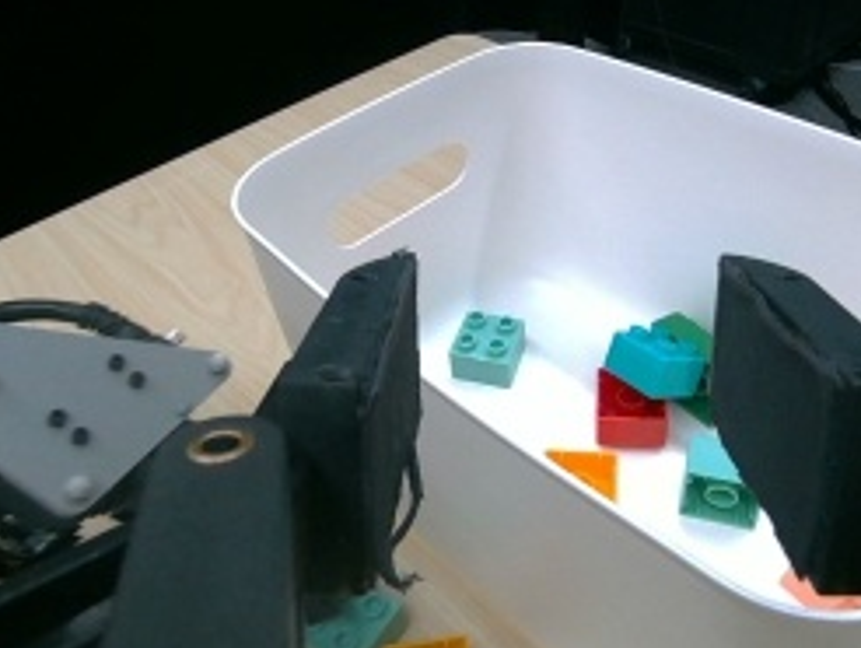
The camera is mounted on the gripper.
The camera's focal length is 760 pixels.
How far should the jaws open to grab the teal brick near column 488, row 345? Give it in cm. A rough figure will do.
3
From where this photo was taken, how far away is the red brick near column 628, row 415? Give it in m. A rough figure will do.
0.35
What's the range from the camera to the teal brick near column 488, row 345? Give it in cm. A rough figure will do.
38
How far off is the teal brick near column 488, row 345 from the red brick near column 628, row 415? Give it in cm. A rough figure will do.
8
